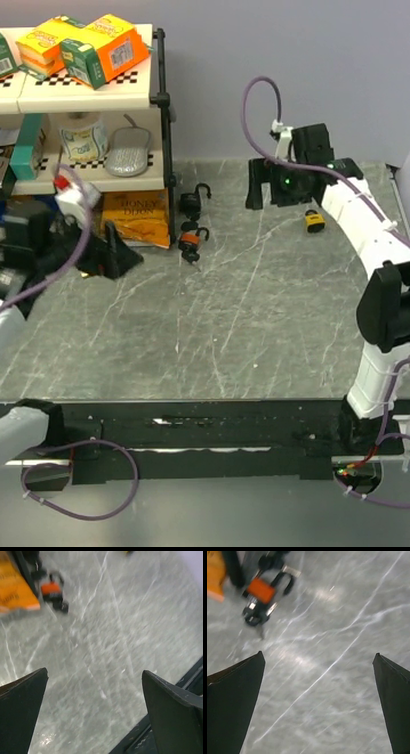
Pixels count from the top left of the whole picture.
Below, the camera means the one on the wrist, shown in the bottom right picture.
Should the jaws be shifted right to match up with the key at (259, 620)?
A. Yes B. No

B. No

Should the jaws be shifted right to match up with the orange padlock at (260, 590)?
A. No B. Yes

A. No

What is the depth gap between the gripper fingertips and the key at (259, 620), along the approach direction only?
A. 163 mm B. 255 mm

A. 163 mm

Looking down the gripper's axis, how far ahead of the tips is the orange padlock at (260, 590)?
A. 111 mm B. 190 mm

B. 190 mm

